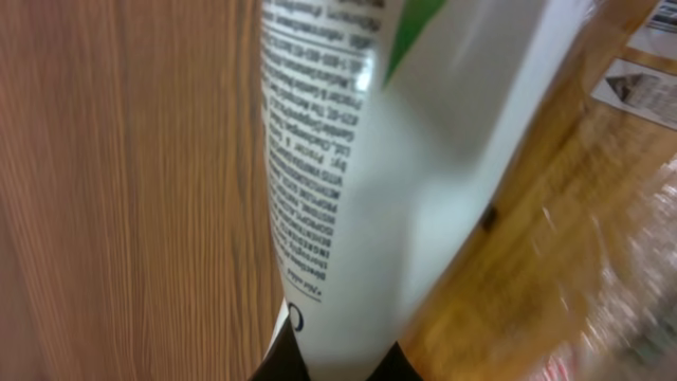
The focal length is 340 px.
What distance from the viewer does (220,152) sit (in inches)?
7.65

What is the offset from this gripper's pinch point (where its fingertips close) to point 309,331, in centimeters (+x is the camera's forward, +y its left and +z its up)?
(-2.3, 0.5, 0.5)

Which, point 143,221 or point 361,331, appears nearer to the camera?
point 361,331

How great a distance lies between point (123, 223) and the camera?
0.806ft

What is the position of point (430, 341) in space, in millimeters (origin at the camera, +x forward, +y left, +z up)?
(128, -35, -57)

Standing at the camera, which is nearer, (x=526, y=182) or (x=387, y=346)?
(x=387, y=346)

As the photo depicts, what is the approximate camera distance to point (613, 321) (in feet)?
0.320

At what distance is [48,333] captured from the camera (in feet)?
1.101

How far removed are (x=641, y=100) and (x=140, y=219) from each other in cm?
26.5

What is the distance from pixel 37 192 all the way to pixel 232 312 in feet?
0.650

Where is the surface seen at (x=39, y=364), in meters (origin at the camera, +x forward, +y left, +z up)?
(0.360, 0.313, -0.186)

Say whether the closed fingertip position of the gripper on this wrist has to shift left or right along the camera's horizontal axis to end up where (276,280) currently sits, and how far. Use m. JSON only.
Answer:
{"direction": "left", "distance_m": 0.035}

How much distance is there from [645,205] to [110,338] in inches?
14.41

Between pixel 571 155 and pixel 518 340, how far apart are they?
0.061m

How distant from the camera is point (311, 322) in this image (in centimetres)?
7.6

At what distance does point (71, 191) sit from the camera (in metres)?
0.259

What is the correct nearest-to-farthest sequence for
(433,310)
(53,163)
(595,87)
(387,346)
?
1. (387,346)
2. (595,87)
3. (433,310)
4. (53,163)

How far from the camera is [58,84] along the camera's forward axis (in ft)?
0.760

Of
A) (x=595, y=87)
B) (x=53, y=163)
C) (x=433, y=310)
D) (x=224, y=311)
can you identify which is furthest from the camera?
(x=53, y=163)

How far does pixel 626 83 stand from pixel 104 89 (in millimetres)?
260

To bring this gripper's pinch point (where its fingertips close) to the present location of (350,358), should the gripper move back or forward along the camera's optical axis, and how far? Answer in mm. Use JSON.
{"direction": "back", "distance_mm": 31}

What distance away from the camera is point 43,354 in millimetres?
350

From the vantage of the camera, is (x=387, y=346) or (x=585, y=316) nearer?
(x=387, y=346)

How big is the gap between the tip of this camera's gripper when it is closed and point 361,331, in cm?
2.4

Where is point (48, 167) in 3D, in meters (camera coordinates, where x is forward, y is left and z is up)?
(0.262, 0.222, 0.016)

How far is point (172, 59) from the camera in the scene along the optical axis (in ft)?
0.623

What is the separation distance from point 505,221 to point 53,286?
376 mm
